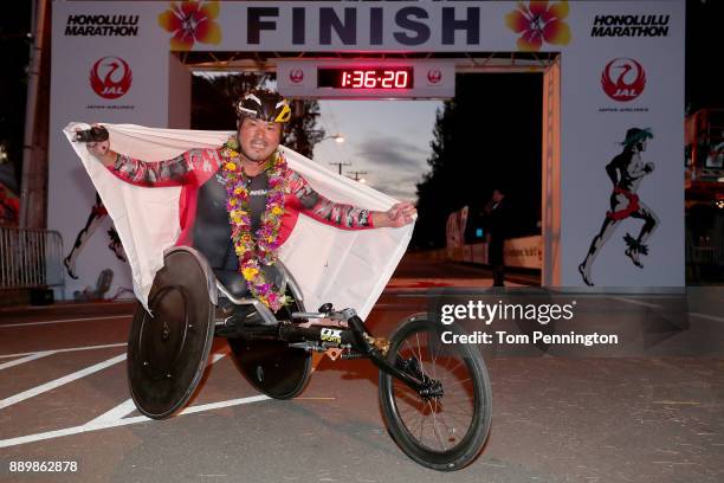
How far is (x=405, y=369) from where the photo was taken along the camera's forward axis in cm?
406

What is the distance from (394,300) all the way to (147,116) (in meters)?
6.60

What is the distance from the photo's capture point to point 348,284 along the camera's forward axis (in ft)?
18.2

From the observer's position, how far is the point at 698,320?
11078 mm

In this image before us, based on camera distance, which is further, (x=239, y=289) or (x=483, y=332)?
(x=483, y=332)

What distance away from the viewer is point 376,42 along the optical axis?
1609 cm

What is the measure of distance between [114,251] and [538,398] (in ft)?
38.9

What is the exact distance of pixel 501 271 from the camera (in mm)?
17234

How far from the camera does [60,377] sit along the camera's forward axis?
6719mm

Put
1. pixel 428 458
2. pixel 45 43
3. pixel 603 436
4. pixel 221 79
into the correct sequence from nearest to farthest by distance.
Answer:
1. pixel 428 458
2. pixel 603 436
3. pixel 45 43
4. pixel 221 79

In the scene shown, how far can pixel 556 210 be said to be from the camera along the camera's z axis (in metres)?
16.6

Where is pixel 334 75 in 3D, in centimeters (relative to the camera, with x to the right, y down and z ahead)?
(-63, -374, 1678)

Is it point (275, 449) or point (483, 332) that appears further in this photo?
point (483, 332)

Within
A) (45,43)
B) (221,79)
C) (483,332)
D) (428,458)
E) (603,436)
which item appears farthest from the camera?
(221,79)

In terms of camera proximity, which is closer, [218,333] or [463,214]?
[218,333]

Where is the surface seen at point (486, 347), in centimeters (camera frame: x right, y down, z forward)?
(149, 127, 891)

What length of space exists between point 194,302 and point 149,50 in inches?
507

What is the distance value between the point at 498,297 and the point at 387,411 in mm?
10447

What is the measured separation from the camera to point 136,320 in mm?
5023

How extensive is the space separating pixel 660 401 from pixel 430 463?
8.57ft

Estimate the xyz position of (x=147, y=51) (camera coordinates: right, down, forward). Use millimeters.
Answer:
(-4601, -4069, 15969)

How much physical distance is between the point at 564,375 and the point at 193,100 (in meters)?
34.5

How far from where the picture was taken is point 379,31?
16047 millimetres
